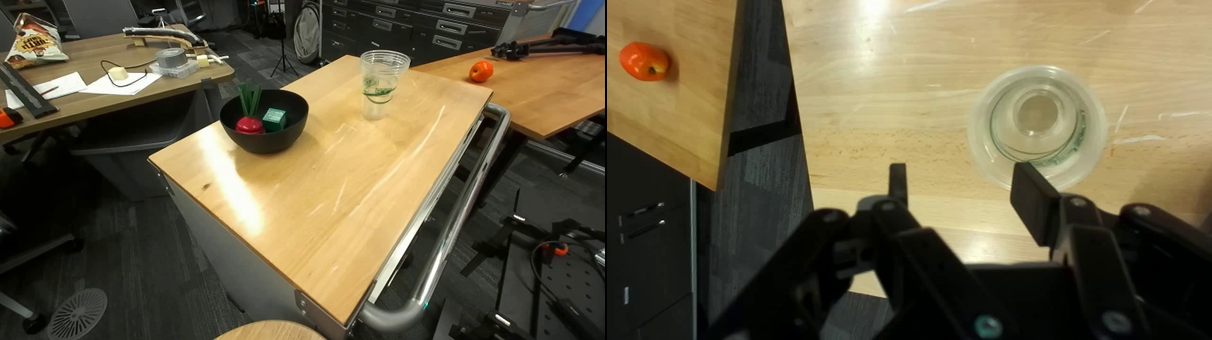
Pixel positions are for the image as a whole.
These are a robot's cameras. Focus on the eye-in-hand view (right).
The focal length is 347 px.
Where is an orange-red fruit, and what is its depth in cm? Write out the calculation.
Location: (643, 62)
Edges: (641, 80), (651, 45)
Span in pixels = √((651 - 641)² + (80 - 45)²) = 36 px
Real span ≈ 7.6 cm
Distance from the camera = focal length × real span / span in pixels = 347 × 7.6 / 36 = 73.3 cm
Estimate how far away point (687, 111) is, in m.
0.758
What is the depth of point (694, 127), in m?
0.766
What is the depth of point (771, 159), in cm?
168.8
